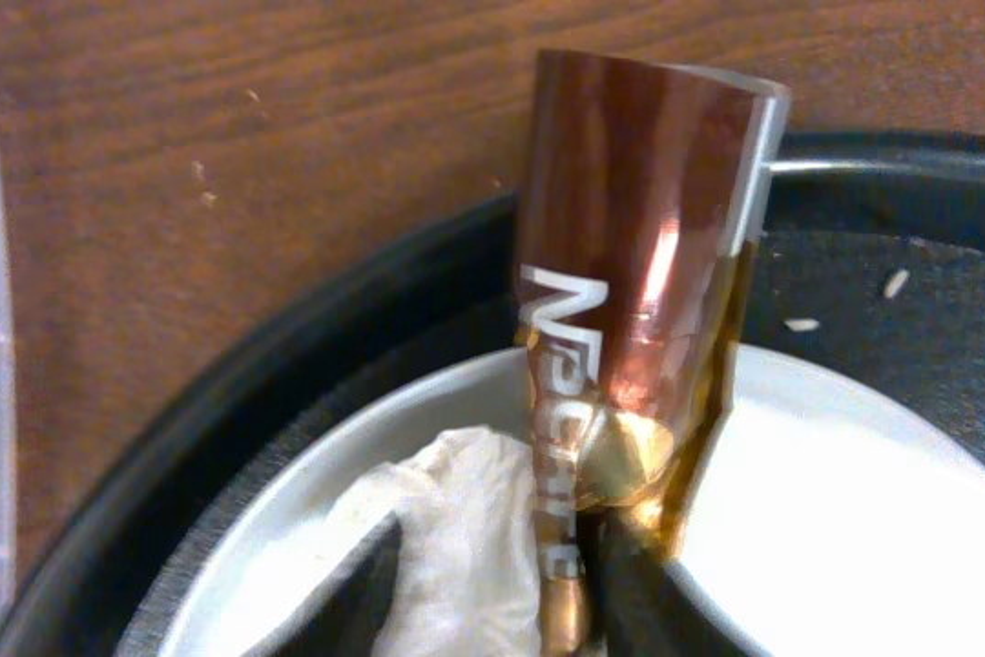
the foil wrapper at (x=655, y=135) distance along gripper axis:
0.011 m
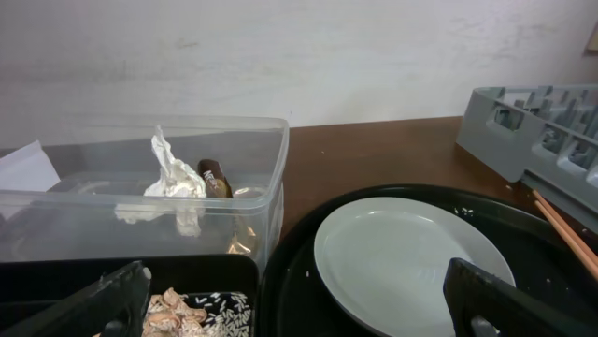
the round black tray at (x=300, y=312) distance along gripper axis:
0.115 m
